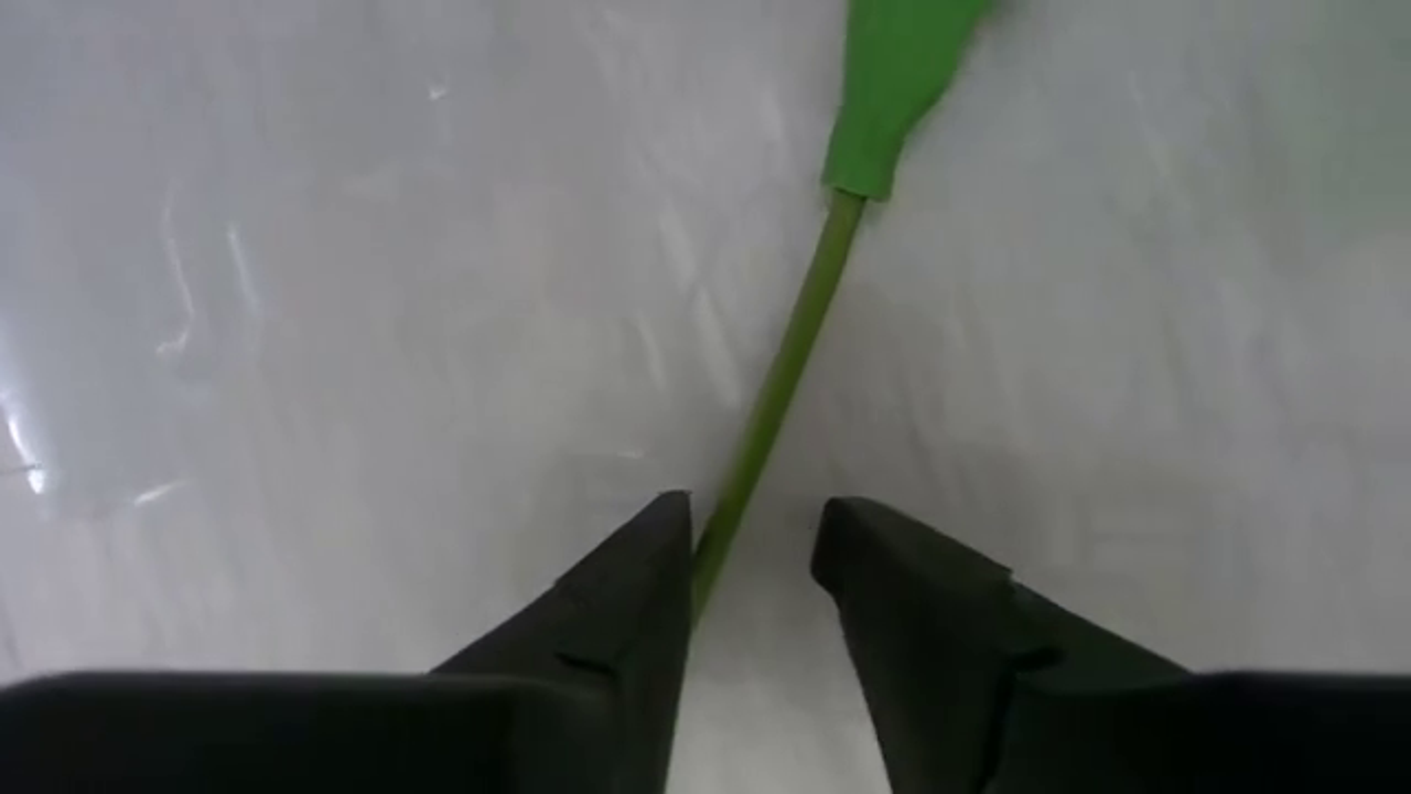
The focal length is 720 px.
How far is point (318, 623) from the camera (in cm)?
9.2
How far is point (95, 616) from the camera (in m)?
0.096
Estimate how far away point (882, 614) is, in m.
0.077
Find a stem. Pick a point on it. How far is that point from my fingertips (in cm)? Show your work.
Where the fingertips would meet: at (777, 528), depth ≈ 11.0 cm
Stem: at (845, 210), depth ≈ 8.5 cm
Forward = object depth − fingertip depth = 8.5 − 11.0 = -2.5 cm
Right of the fingertips ≈ 0.6 cm
Down from the fingertips ≈ -4.2 cm
Total distance = √(forward² + right² + down²) = √((-2.5)² + 0.6² + (-4.2)²) = 4.9 cm
